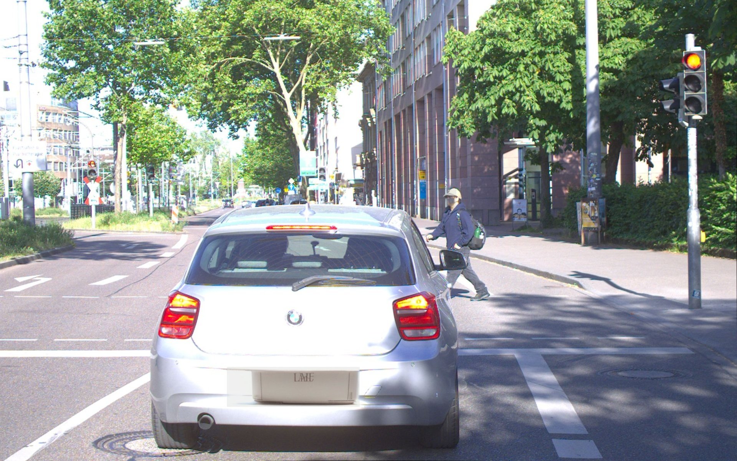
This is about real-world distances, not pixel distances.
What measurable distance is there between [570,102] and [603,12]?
150 inches

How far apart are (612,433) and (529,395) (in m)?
1.56

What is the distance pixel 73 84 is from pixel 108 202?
20.4 feet

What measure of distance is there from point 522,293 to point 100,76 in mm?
44079

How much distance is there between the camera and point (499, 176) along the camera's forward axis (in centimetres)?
5998

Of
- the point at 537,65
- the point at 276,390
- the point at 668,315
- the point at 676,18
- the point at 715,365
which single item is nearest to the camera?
the point at 276,390

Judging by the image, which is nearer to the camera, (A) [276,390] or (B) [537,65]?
(A) [276,390]

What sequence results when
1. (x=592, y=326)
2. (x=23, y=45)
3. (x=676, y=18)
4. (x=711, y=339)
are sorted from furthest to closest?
(x=23, y=45) > (x=676, y=18) > (x=592, y=326) > (x=711, y=339)

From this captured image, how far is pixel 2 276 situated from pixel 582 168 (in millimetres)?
39659

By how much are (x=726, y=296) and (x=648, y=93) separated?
774 inches

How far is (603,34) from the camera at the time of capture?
116 ft

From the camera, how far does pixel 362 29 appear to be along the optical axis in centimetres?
7703

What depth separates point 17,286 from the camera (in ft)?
70.4

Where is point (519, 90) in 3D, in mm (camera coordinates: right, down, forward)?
(4396, -3848, 37612)

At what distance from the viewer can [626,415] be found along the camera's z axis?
8887 mm

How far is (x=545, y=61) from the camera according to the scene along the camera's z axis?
37865 mm

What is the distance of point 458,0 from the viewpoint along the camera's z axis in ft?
220

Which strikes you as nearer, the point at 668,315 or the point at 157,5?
the point at 668,315

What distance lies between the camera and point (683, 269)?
930 inches

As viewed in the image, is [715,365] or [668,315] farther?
[668,315]

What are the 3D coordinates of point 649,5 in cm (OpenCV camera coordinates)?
(849, -657, 3944)

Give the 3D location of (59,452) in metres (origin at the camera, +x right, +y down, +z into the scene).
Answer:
(-1.77, 1.30, 7.59)

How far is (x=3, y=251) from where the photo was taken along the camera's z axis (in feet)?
101
